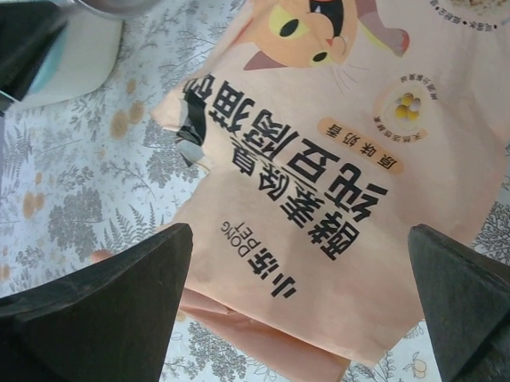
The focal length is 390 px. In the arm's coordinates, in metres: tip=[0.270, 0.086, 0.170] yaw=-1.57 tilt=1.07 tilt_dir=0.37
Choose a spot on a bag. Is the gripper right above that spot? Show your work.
Bag: pixel (369, 83)
Where the gripper would land: (361, 227)
Offset right in the picture ≈ -0.002 m
Offset up in the picture ≈ 0.081 m
Picture right, in the arm's axes = (cos(yaw), sin(yaw)) = (cos(-1.57), sin(-1.57)) = (0.001, -1.000)
Picture up, in the arm's axes = (-sin(yaw), cos(yaw)) = (1.000, 0.001)
Move = offset right × picture right + offset up × picture up = -0.002 × (0.001, -1.000) + 0.081 × (1.000, 0.001) = (0.081, 0.002) m
Goal = tip + move = (0.270, 0.086) + (0.081, 0.002) = (0.351, 0.088) m
Length of the move = √(0.081² + 0.002²) = 0.081 m
Lined up (within 0.02 m)? 0.081 ≥ 0.02, so no
